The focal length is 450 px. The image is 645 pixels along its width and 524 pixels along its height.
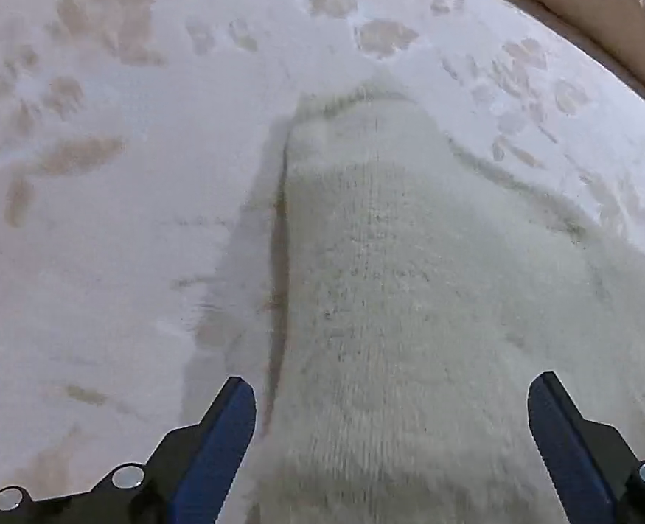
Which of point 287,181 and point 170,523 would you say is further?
point 287,181

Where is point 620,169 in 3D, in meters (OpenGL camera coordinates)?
(0.342, 0.111, -0.439)

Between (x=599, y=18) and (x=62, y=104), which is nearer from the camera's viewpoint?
(x=62, y=104)

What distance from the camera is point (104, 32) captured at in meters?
0.262

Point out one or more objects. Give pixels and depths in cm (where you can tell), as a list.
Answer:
- pink patterned bed (23, 252): 18.6 cm
- folded cream knitted garment (436, 362)

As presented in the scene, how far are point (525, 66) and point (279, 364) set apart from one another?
1.487ft

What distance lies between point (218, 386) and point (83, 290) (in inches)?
3.03

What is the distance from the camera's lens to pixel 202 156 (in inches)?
9.76

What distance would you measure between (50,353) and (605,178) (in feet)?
1.629

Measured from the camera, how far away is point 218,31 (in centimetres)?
30.1

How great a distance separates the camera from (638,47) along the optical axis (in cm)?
60.1

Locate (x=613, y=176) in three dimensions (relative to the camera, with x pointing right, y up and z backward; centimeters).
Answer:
(31.7, 9.7, -42.1)

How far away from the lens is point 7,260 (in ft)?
0.593

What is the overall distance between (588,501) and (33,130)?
0.287m

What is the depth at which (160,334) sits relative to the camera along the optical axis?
7.72 inches

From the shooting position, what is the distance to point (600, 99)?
515 millimetres

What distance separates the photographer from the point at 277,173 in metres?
0.262
